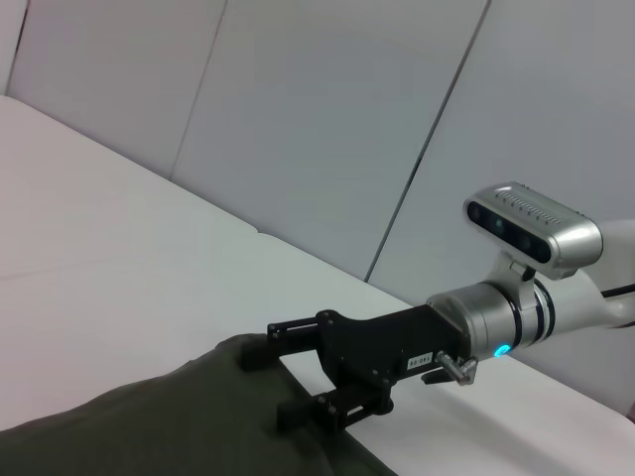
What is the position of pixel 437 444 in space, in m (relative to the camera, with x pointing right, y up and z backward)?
(0.108, -0.175, -0.524)

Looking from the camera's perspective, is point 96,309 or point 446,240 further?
point 446,240

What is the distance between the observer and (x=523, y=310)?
0.461 meters

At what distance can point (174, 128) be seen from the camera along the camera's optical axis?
3.161 ft

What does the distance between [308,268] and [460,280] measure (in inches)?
8.25

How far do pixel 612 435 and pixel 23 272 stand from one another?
2.113ft

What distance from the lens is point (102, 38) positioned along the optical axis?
3.242 ft

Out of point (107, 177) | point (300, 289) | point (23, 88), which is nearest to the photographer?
point (300, 289)

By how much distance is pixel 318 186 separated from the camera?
88.4cm

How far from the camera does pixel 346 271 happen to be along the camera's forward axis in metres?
0.885

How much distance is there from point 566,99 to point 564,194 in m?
0.117

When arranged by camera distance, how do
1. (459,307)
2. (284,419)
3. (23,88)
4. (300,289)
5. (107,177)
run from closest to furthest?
(284,419) < (459,307) < (300,289) < (107,177) < (23,88)

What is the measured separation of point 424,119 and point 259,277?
0.308m

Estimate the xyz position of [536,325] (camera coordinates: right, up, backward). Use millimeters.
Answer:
(172, -64, -464)

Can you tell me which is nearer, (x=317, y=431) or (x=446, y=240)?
(x=317, y=431)

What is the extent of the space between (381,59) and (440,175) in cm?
17.5

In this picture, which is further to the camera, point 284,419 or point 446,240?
point 446,240

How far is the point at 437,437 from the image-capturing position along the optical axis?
1.755 feet

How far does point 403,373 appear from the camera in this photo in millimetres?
416

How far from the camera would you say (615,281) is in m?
0.480

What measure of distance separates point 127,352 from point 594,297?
1.209ft

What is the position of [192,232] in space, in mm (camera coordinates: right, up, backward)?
(-156, 12, -798)

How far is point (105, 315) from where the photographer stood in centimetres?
51.3
